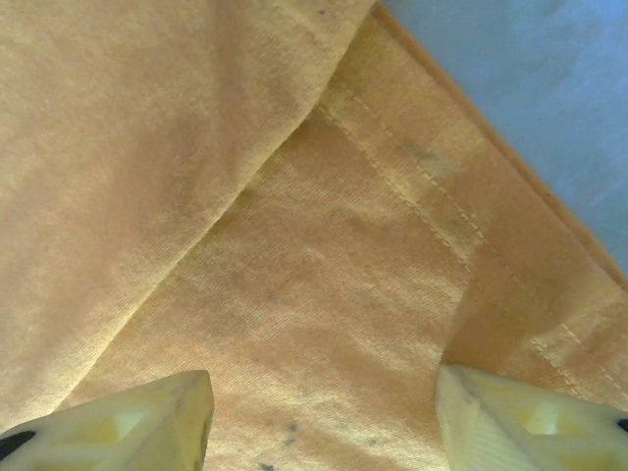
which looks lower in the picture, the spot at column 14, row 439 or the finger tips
The spot at column 14, row 439.
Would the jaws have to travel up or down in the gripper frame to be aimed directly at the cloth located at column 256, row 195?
Up.
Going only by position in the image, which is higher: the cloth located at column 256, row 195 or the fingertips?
The cloth located at column 256, row 195.
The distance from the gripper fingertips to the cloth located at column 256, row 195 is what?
49 mm.
